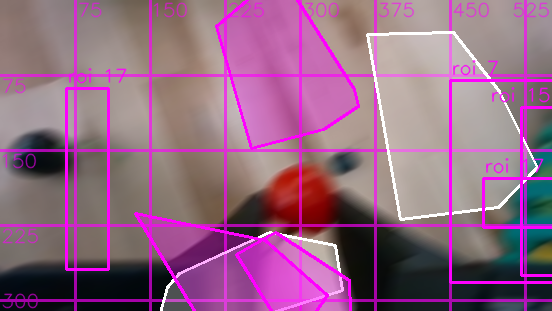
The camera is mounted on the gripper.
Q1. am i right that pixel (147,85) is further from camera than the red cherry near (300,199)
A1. Yes.

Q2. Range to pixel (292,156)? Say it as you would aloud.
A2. Eighteen centimetres.

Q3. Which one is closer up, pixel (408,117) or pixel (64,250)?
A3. Pixel (64,250).

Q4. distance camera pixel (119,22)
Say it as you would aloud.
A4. Eighteen centimetres.

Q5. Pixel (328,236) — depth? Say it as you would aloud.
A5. Eighteen centimetres.

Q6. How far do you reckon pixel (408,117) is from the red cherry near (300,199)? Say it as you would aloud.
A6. Fourteen centimetres.

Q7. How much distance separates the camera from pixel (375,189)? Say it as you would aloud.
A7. Nineteen centimetres.

